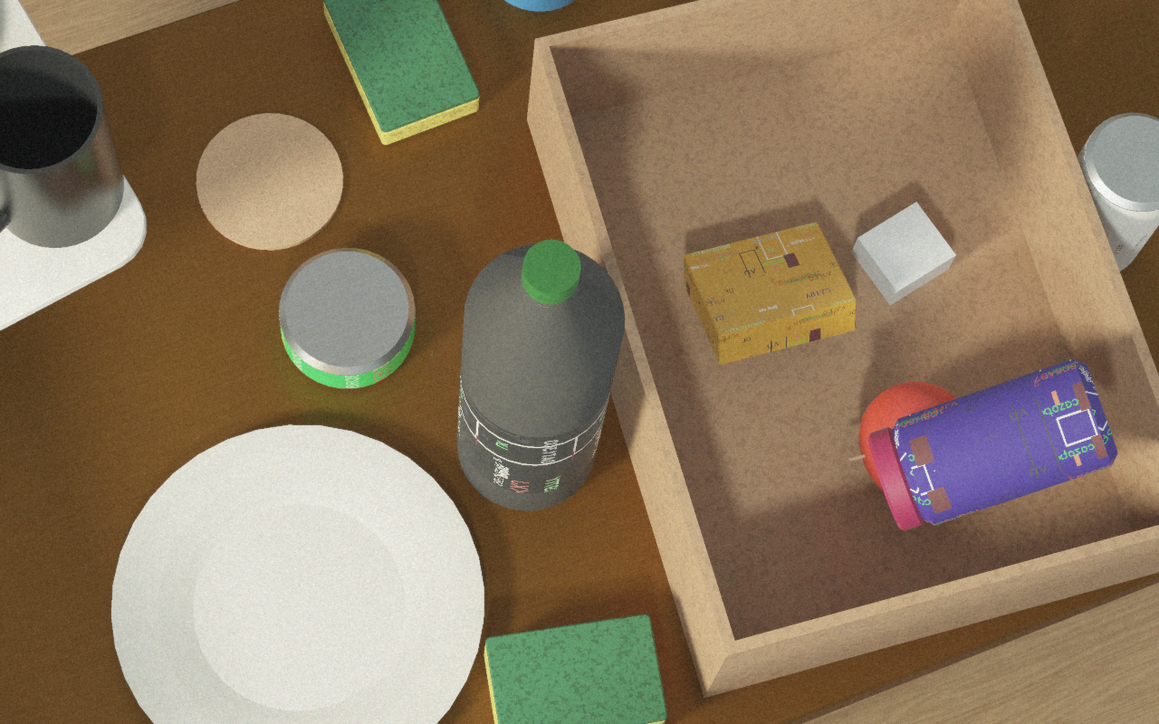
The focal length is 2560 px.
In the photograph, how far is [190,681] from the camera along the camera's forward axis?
153.9 centimetres

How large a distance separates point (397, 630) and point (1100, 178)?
511mm

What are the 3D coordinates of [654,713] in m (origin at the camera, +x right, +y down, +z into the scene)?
(0.044, 0.209, 1.520)

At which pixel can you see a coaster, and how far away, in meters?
(269, 181), 1.653 meters

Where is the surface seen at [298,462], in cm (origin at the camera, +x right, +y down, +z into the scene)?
(-17.4, 6.3, 158.5)

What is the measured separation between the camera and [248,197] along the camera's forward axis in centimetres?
164.9

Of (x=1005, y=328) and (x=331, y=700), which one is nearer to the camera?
(x=331, y=700)

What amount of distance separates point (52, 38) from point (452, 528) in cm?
96.8

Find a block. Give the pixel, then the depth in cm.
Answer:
(903,253), 163.7 cm

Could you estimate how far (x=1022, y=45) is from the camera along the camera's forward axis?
1589 mm

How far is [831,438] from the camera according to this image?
5.318ft

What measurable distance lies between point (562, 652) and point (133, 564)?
0.878ft

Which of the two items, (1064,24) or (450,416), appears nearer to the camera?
(450,416)

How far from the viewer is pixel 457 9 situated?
1.706 metres

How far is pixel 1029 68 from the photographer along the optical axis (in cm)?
158.8

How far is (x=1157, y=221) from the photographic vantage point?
158.9 cm

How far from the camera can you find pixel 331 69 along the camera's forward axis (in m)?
1.686

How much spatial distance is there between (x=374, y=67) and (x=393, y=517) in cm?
29.9

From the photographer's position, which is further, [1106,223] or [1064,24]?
[1064,24]
